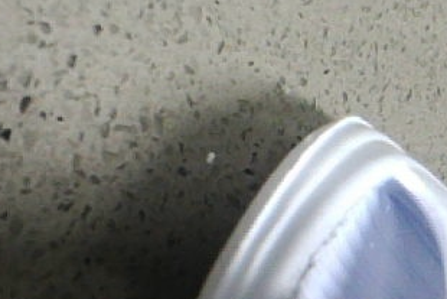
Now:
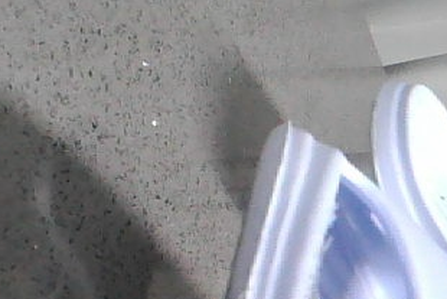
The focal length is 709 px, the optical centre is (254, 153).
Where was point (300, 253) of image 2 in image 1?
moved
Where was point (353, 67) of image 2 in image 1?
out of view
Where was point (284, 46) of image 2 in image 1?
out of view
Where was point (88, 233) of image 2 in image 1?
out of view
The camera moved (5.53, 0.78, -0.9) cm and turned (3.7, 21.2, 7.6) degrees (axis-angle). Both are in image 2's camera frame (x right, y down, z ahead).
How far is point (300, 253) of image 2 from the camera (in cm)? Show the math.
In image 1: it moved, so can't triangulate
Depth by eye: about 10.3 cm
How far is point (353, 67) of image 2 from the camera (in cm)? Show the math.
In image 1: out of view, so can't triangulate
Depth by eye: about 69.2 cm
